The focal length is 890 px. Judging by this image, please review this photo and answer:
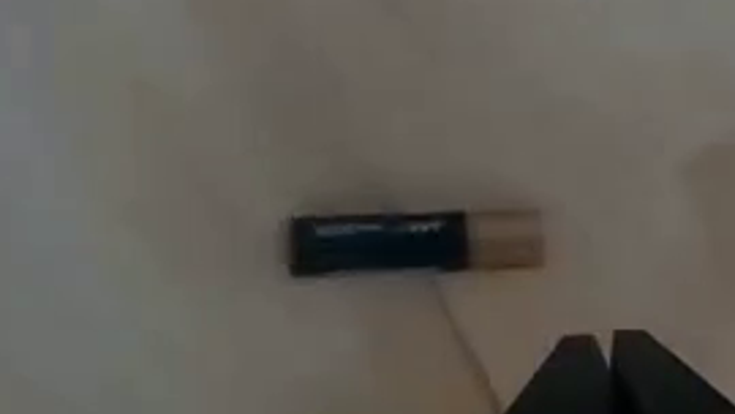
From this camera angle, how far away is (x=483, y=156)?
0.490 feet

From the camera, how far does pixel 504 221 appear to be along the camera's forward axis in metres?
0.150

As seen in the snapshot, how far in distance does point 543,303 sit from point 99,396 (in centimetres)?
7.9

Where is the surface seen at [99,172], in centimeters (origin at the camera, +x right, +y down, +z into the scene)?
(-4.3, -0.5, 15.3)

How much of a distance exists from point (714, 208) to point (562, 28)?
0.137ft

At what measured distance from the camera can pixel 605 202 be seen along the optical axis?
150 millimetres

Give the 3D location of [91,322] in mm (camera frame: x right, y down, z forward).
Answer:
(-46, 20, 158)

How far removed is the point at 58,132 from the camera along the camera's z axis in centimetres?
15.1

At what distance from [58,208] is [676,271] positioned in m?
0.106

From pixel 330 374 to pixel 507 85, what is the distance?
59 millimetres

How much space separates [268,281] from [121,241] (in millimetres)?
25

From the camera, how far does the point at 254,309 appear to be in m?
0.157

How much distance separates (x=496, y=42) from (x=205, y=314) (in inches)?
2.67

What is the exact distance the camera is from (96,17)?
0.147m

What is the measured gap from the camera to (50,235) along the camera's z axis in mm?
155

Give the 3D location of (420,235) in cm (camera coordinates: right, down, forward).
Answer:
(0.9, 0.5, 14.9)

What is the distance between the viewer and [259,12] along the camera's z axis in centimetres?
14.6

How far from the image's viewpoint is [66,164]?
15.2 centimetres
